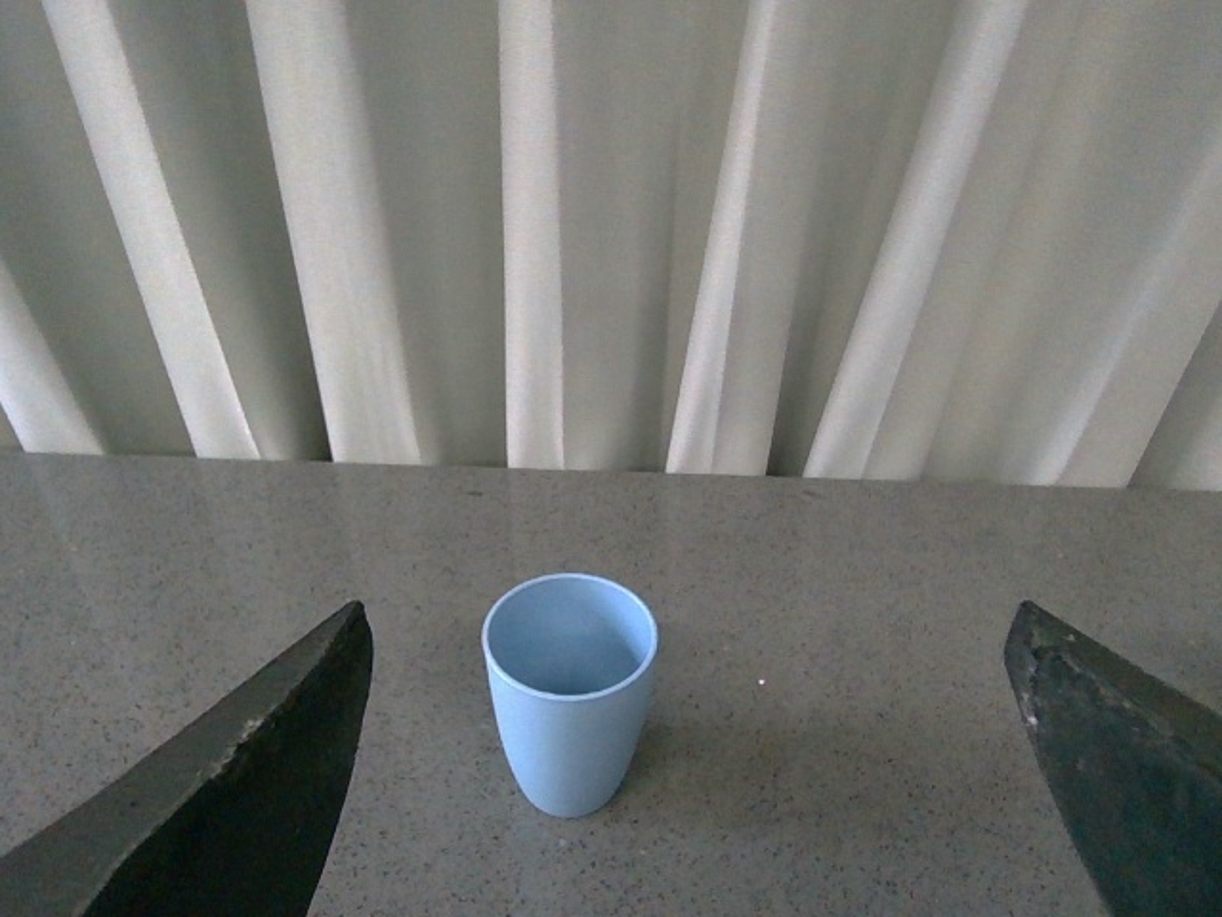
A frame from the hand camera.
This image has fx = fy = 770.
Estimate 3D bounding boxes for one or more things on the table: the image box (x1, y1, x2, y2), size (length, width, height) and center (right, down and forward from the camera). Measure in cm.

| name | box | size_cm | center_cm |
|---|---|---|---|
| light blue cup | [483, 573, 659, 818] | [7.8, 7.8, 10.3] | [-1.8, 12.2, 37.0] |

